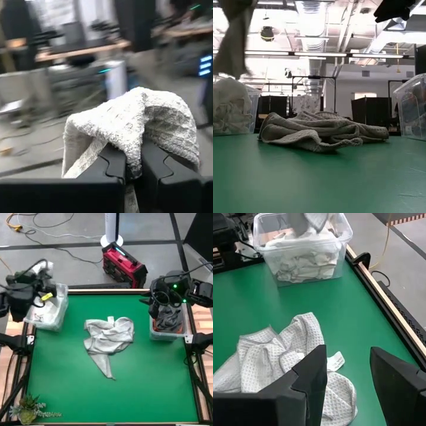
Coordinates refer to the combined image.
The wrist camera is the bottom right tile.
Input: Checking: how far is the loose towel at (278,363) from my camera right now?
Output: 16.7 in
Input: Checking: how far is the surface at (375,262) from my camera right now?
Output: 78.4 in
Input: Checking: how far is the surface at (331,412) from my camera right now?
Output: 14.2 in
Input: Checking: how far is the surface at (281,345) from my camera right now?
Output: 18.0 in
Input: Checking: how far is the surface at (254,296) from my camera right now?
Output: 23.2 in
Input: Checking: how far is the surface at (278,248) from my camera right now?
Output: 18.9 in
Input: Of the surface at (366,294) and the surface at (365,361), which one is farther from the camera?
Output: The surface at (366,294)
